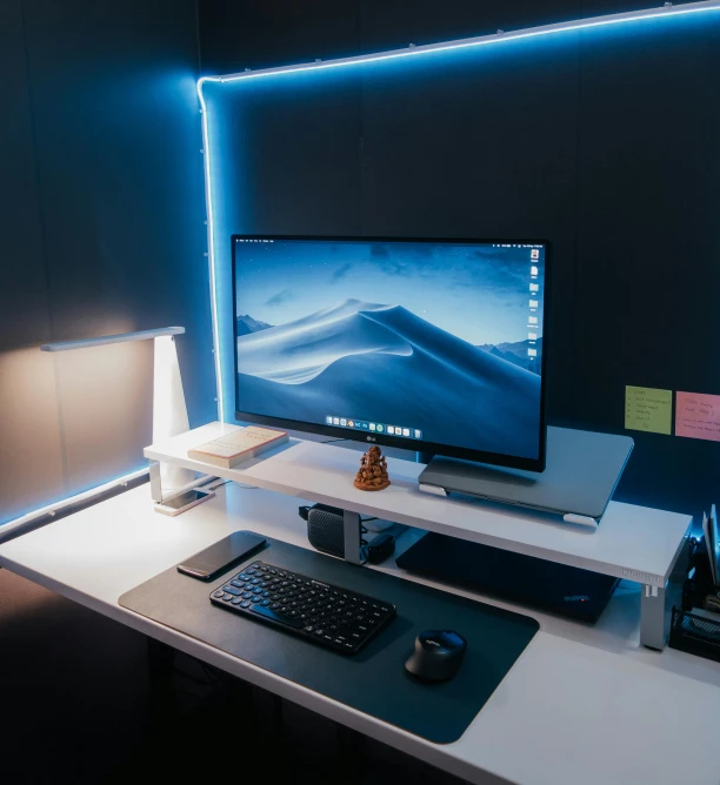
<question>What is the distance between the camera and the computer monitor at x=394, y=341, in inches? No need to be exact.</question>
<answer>73 in</answer>
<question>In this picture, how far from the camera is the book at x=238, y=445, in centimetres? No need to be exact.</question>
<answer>205 cm</answer>
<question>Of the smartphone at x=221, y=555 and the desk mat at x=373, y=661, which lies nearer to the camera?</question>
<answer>the desk mat</answer>
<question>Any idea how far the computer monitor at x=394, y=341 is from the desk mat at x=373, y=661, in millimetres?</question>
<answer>526 mm</answer>
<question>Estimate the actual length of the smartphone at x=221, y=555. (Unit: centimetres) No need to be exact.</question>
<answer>15 cm</answer>
